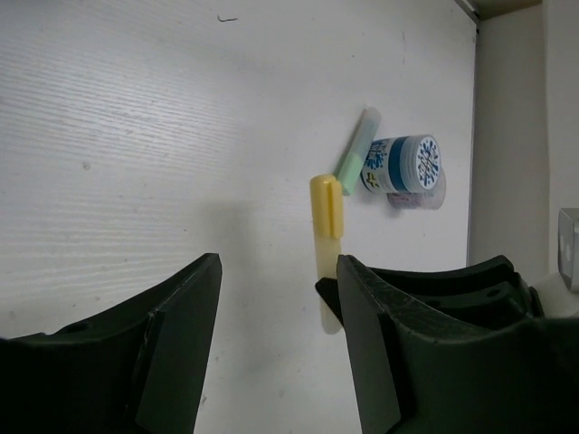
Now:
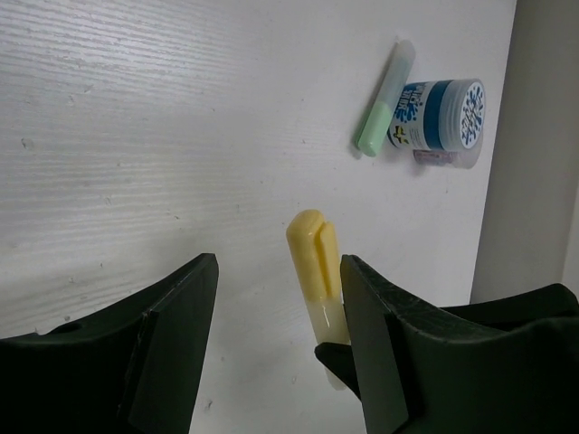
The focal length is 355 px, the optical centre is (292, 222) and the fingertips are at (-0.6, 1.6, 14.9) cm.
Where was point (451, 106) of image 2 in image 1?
[408, 154]
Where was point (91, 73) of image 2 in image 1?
[133, 122]
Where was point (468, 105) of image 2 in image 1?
[422, 154]
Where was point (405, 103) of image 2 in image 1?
[374, 154]
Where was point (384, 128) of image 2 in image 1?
[356, 173]
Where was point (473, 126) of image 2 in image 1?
[430, 171]
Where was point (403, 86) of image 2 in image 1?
[372, 141]
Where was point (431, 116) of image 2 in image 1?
[393, 163]
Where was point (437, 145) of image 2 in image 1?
[402, 187]
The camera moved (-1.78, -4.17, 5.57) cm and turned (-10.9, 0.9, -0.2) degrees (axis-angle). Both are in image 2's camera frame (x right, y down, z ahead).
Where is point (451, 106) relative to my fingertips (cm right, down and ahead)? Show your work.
Same point in image 1: (408, 154)
Lens distortion: small
Corrected for the turn = (408, 154) rotated by (10.9, -0.9, 0.2) degrees = (409, 81)
Parallax in x = 409 − 451 = -42 px
Pixels from centre = 409 − 292 = 117 px
Depth = (focal length × move right − pixels from centre × move ahead) ÷ parallax = (355 × (-1.78) − 117 × 5.57) ÷ (-42) = (-631.9 − 651.69) ÷ (-42) = -1283.59 ÷ (-42) = 30.6 cm
Right of the camera ≈ 13.9 cm
Down from the camera ≈ -10.1 cm
Offset = (right, down, depth) − fingertips = (13.9, -10.1, 30.6) − (-0.6, 1.6, 14.9) = (14.5, -11.7, 15.7) cm
Between the fingers? no
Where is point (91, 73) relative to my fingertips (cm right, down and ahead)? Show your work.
Same point in image 1: (133, 122)
Lens distortion: small
Corrected for the turn = (133, 122) rotated by (10.9, -0.9, 0.2) degrees = (114, 42)
Parallax in y = 42 − 73 = -31 px
Pixels from centre = 42 − 222 = -180 px
Depth = (focal length × move down − pixels from centre × move ahead) ÷ parallax = (355 × (-4.17) − (-180) × 5.57) ÷ (-31) = (-1480.35 − (-1002.6)) ÷ (-31) = -477.75 ÷ (-31) = 15.4 cm
Right of the camera ≈ -8.8 cm
Down from the camera ≈ -6.6 cm
Offset = (right, down, depth) − fingertips = (-8.8, -6.6, 15.4) − (-0.6, 1.6, 14.9) = (-8.2, -8.2, 0.5) cm
Between the fingers? no
